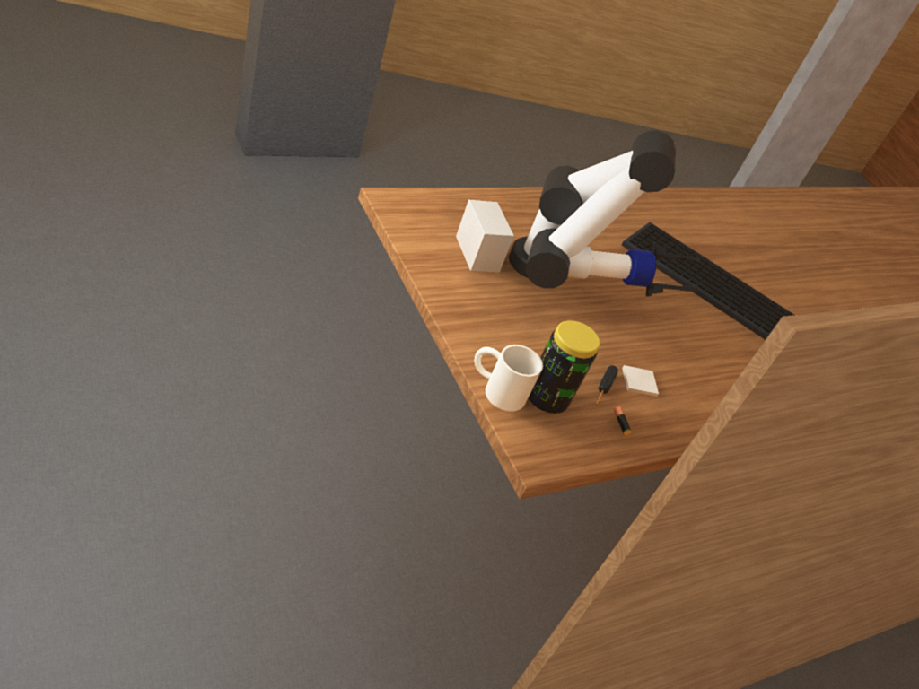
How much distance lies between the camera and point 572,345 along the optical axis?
1253mm

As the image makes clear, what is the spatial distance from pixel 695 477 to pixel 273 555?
47.77 inches

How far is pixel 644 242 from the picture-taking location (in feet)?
5.840

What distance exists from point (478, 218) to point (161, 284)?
122.9cm

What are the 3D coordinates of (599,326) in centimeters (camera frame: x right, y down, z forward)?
(25.9, -3.4, 155.0)

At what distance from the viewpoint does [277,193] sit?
2.857m

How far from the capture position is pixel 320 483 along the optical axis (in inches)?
80.62

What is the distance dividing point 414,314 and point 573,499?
30.19 inches

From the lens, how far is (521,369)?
4.403 feet

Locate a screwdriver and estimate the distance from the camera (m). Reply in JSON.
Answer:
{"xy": [608, 380], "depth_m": 1.415}

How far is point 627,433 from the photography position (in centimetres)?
135.5

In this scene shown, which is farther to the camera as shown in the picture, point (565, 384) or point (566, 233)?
point (566, 233)

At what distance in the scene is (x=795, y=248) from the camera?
1991 mm

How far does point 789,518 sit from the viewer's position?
45.72 inches

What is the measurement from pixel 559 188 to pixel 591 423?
0.420 meters

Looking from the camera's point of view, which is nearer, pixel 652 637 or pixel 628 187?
pixel 652 637

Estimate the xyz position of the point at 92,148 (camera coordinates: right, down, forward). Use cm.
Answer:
(-120.5, -64.4, 274.6)

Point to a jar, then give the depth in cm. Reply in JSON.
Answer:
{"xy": [564, 366], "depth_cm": 127.0}

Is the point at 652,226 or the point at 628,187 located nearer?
the point at 628,187
